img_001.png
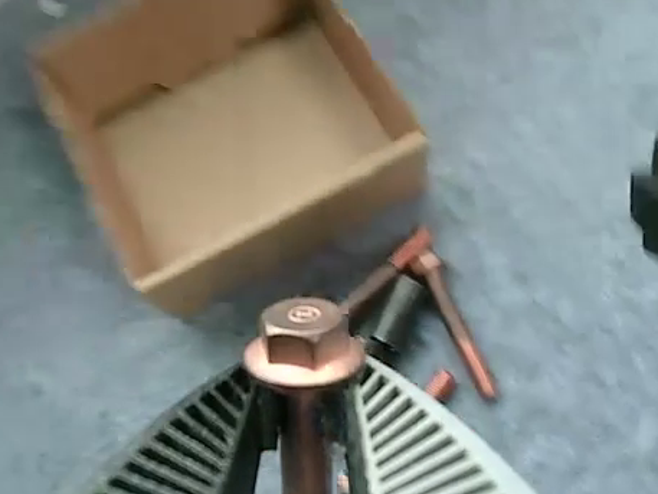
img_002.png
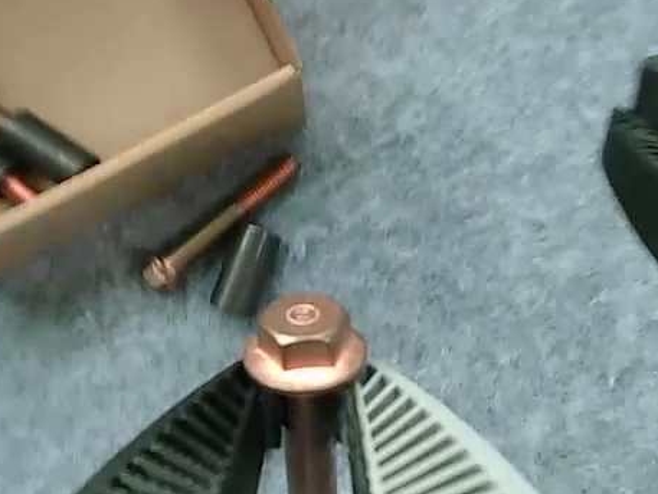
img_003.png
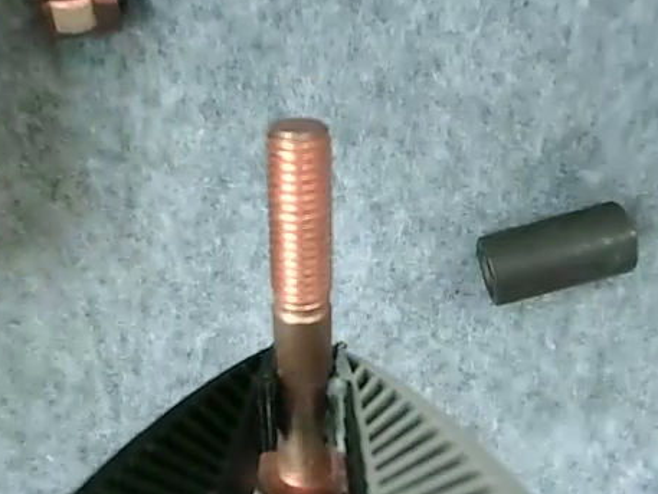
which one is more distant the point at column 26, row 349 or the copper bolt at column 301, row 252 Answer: It would be the point at column 26, row 349.
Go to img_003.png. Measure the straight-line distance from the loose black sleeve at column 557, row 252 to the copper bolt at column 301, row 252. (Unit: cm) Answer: Estimated: 8 cm.
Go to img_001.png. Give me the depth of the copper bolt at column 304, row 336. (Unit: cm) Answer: I'd estimate 11 cm.
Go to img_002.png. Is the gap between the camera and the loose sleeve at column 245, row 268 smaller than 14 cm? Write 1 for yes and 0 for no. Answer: 0
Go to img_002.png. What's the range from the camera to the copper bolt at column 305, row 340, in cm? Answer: The depth is 11 cm.
